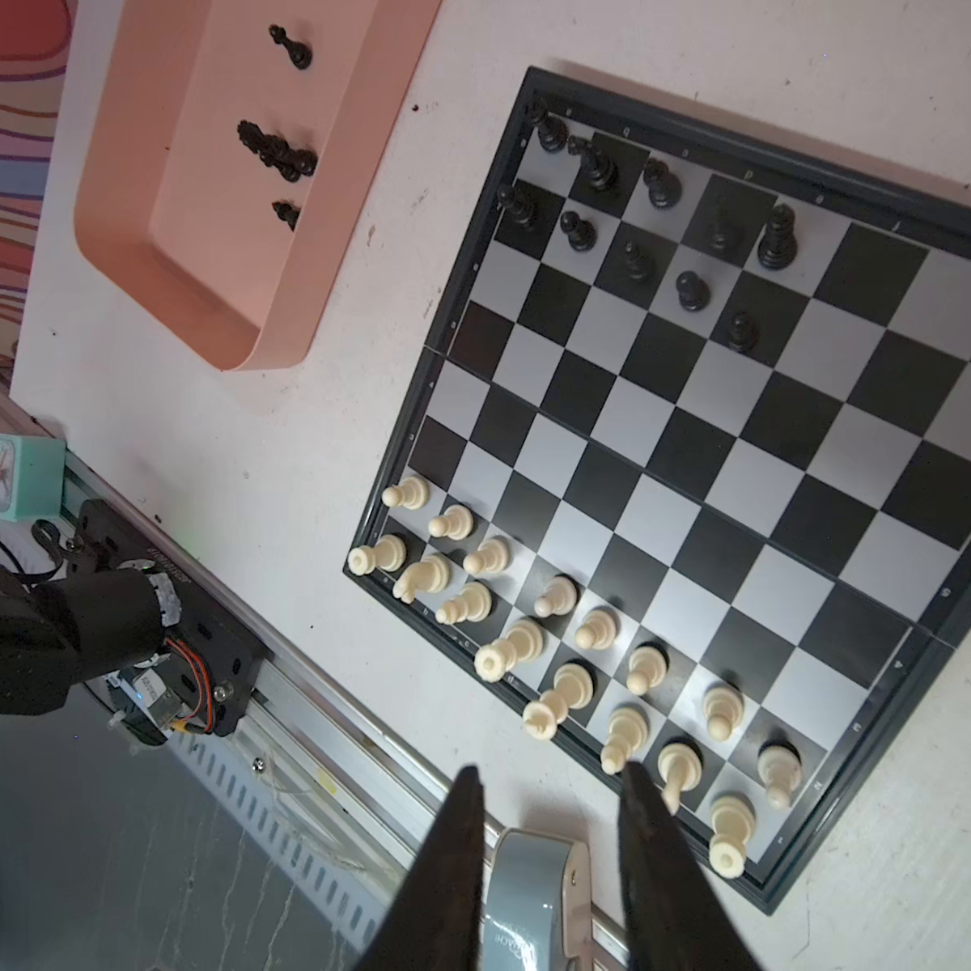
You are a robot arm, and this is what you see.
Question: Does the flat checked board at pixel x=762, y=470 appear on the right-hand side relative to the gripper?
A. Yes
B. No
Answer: A

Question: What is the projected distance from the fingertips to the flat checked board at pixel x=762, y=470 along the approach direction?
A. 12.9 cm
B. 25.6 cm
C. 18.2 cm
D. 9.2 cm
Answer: A

